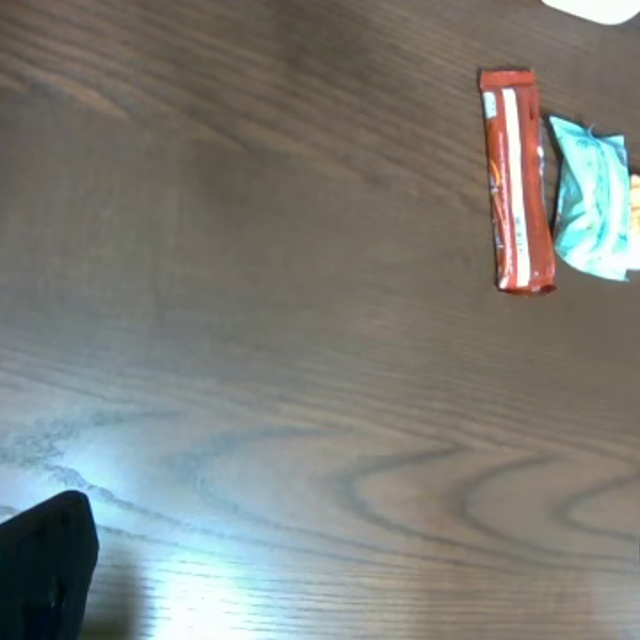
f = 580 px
Given a 84mm finger opening, is the orange snack packet seen at (525, 249) too wide?
no
Relative to the pale green packet seen at (592, 223), how far left/right, up/down and forward/back is the orange snack packet seen at (525, 249), using the camera's directions? (Unit: millimeters) No need to be exact.
left: 55, down: 22 and back: 5
